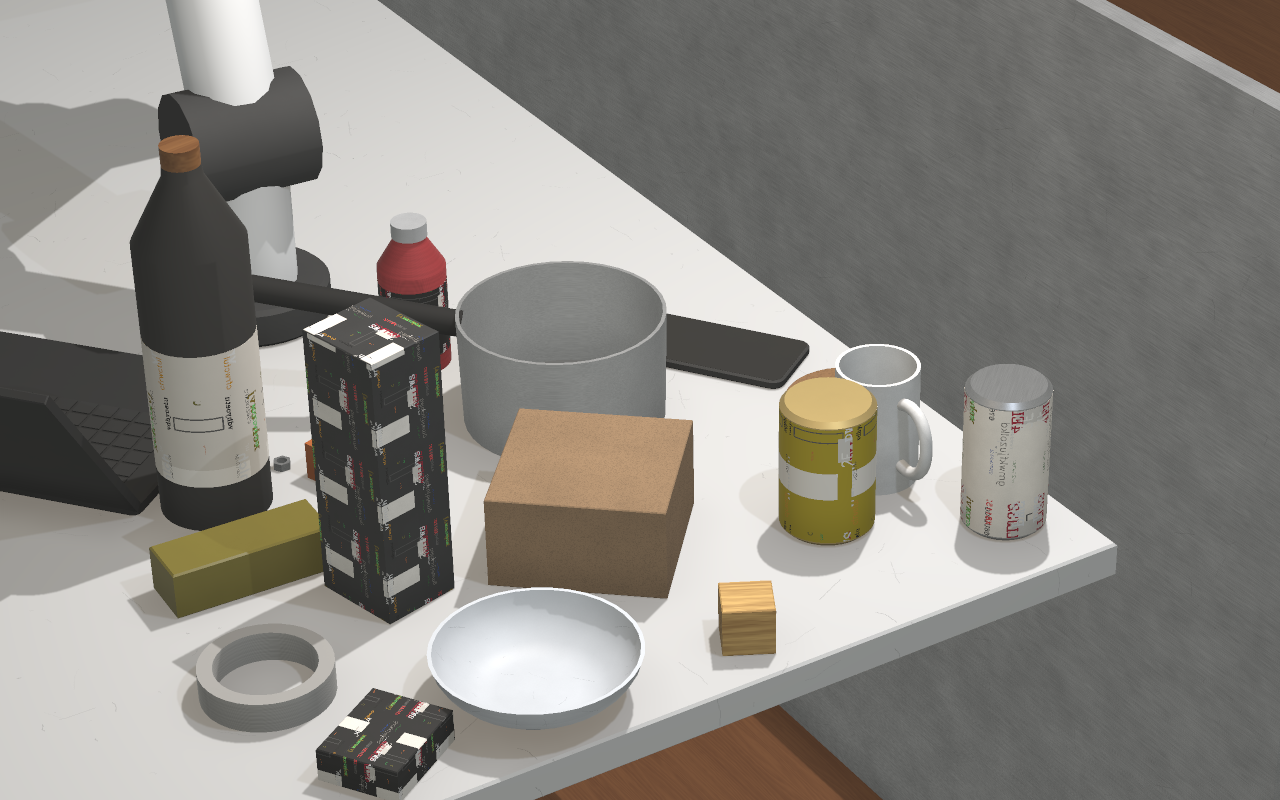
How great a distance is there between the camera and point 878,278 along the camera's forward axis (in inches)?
115.63

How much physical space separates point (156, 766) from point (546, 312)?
602mm

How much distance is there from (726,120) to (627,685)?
3.380ft

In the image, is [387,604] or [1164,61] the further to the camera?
[1164,61]

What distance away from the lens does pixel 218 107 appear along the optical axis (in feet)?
8.514

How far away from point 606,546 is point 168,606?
1.083 feet

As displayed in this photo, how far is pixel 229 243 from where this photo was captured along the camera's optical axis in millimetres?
2330

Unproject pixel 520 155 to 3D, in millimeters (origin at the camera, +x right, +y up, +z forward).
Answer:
(-113, 231, 2980)

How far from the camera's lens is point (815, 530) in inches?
94.06

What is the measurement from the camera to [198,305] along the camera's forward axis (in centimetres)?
233.3

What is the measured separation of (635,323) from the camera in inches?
102.16

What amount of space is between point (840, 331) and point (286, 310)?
0.609 metres

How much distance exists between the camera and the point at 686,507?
94.94 inches

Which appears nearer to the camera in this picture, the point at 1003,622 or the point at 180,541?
the point at 180,541

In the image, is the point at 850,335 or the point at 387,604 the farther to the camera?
the point at 850,335

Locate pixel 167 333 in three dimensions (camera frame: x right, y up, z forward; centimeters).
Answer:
(-35.2, 5.0, 234.8)

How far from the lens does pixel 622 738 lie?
2.205 meters
